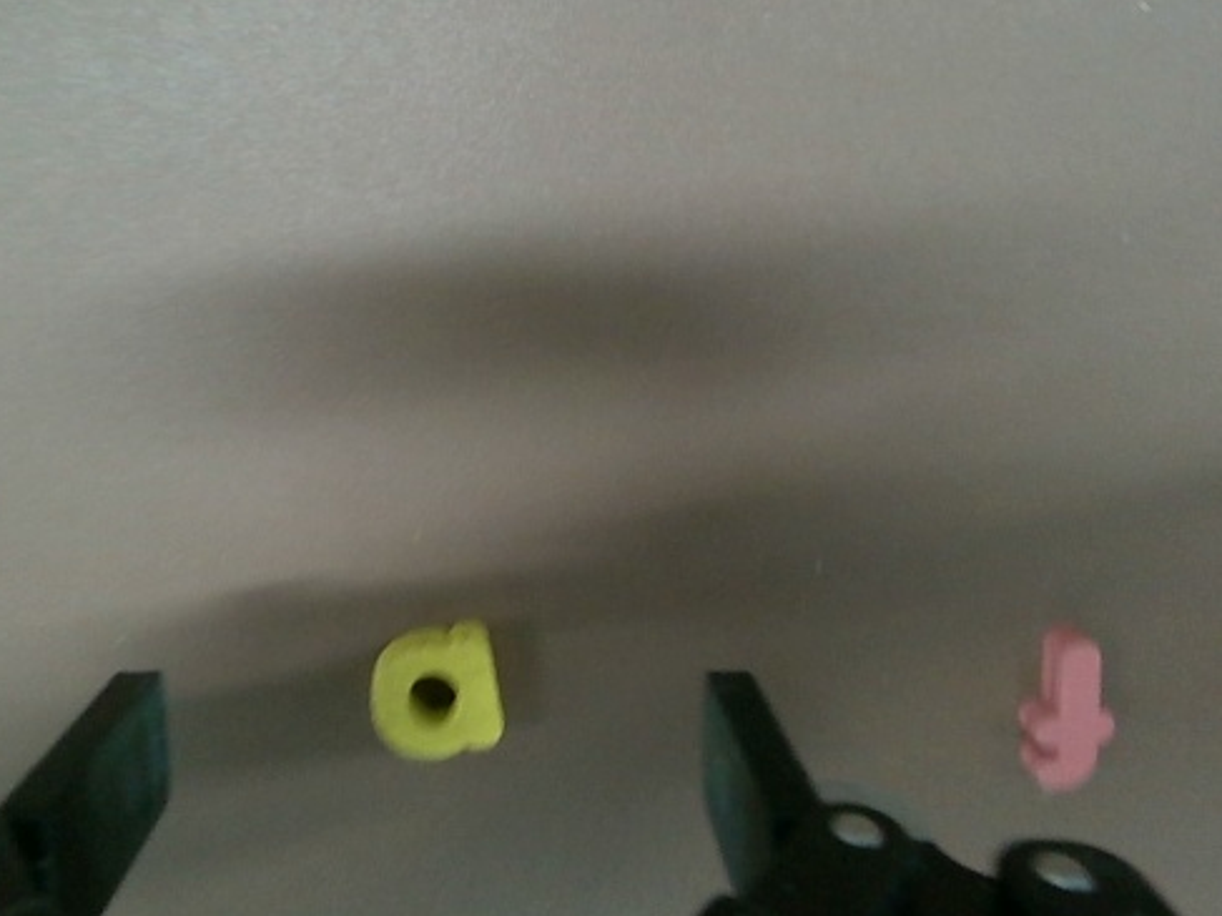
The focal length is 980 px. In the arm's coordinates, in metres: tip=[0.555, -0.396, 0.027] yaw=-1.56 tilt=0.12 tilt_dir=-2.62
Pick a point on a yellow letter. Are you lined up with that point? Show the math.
Yellow letter: at (432, 686)
Going straight down, the gripper lands at: (436, 603)
Gap right in the picture ≈ -0.001 m
Gap up in the picture ≈ -0.018 m
Picture right, in the arm's axes = (cos(yaw), sin(yaw)) = (cos(-1.56), sin(-1.56)) = (0.011, -1.000)
Picture up, in the arm's axes = (-sin(yaw), cos(yaw)) = (1.000, 0.011)
Move = gap right × picture right + gap up × picture up = -0.001 × (0.011, -1.000) + (-0.018) × (1.000, 0.011) = (-0.018, 0.001) m
Target = tip + move = (0.555, -0.396) + (-0.018, 0.001) = (0.537, -0.395) m
Distance to move = √((-0.018)² + 0.001²) = 0.018 m
Lined up (within 0.02 m)? 0.018 < 0.02, so yes
